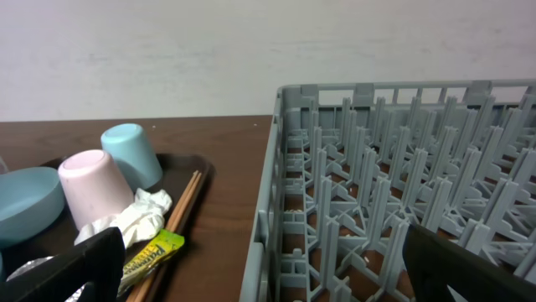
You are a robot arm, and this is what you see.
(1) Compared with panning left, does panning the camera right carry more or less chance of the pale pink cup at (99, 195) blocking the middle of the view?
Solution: less
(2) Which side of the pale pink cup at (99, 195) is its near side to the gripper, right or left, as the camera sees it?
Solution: right
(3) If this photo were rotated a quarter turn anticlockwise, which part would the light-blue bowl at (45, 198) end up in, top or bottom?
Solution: bottom
